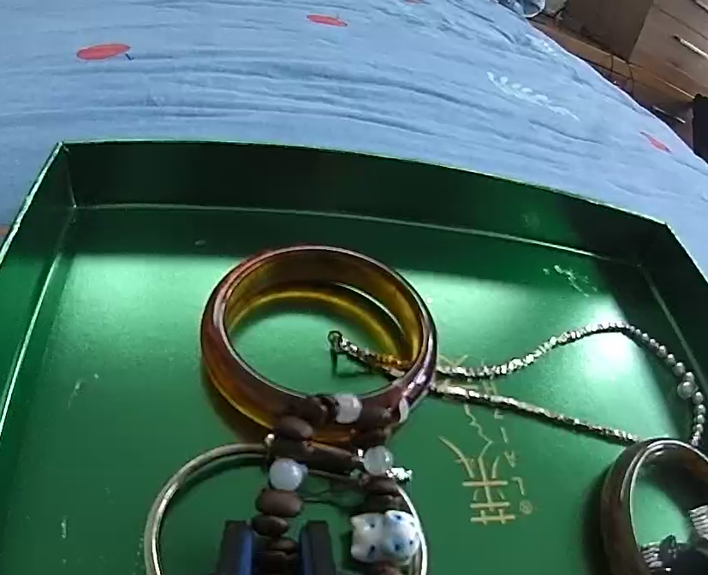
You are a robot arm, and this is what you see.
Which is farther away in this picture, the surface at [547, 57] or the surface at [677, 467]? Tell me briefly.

It would be the surface at [547, 57].

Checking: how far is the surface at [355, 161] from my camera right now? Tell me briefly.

Its depth is about 21 centimetres.

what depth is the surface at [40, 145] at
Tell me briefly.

That's 24 centimetres.

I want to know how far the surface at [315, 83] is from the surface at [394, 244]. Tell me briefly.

Approximately 19 centimetres.

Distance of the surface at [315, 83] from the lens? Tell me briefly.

I'd say 36 centimetres.

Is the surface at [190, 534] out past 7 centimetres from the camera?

yes

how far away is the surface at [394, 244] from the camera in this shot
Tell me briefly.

I'd say 22 centimetres.

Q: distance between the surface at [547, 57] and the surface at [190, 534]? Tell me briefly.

Somewhere around 76 centimetres.

